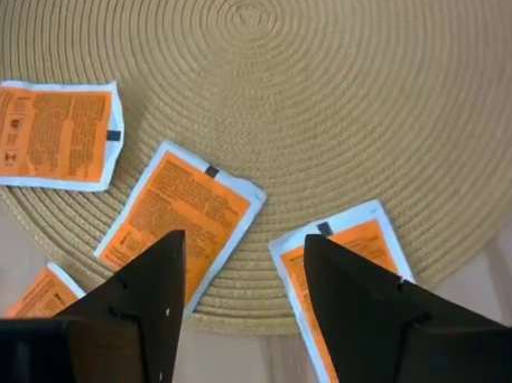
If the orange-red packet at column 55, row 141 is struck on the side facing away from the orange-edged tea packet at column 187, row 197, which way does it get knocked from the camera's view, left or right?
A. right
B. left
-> A
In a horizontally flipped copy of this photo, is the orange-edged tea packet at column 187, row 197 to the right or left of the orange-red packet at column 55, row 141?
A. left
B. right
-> A
